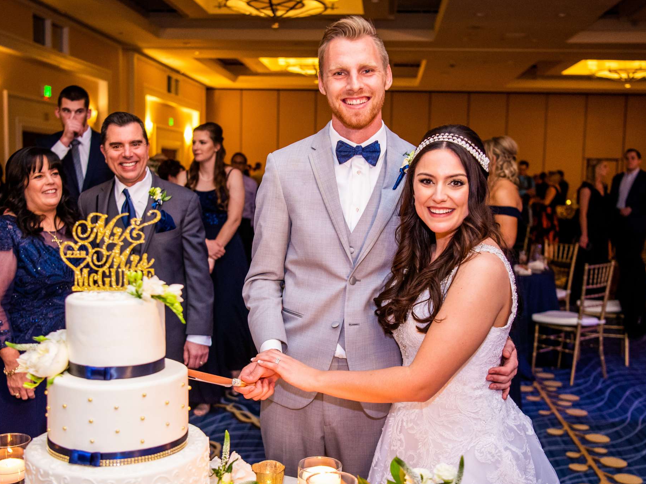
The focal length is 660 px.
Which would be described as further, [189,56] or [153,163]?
[189,56]

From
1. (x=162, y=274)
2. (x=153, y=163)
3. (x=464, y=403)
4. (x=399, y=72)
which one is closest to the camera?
(x=464, y=403)

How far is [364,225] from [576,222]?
11.9 meters

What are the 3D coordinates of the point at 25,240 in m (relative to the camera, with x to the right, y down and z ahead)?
(-1.20, -0.01, 2.64)

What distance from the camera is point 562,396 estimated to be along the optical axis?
18.5 ft

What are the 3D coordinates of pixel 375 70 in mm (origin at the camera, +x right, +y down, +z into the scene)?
(159, -520, 2024)

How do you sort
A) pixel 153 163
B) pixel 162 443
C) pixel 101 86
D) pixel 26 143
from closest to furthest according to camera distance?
pixel 162 443 → pixel 153 163 → pixel 26 143 → pixel 101 86

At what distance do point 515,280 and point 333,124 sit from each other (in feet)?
2.50

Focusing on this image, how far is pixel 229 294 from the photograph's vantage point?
525 centimetres

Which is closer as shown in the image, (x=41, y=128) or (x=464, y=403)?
(x=464, y=403)

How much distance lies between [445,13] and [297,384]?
8520mm

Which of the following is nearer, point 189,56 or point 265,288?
point 265,288

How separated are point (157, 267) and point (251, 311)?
3.69ft

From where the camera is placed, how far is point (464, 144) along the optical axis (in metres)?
1.90

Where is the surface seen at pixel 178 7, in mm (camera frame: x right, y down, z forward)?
(-2219, -3602, 10170)

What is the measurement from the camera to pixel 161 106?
1465cm

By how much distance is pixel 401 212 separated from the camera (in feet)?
6.64

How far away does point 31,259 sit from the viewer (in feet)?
8.58

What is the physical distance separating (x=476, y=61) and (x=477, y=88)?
4.18m

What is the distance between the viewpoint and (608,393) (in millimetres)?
5672

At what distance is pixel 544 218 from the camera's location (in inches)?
395

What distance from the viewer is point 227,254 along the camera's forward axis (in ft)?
17.3

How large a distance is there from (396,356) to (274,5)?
26.4ft
